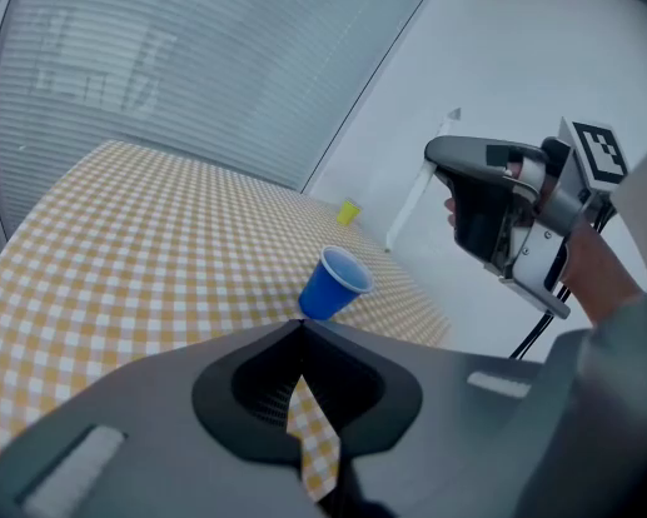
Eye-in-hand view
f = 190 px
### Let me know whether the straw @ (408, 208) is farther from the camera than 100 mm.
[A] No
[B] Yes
[B]

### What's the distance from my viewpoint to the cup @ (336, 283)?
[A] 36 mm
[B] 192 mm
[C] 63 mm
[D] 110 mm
[B]

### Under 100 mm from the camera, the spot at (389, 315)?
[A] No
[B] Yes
[A]

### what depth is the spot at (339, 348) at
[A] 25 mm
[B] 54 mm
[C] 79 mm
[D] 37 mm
[C]

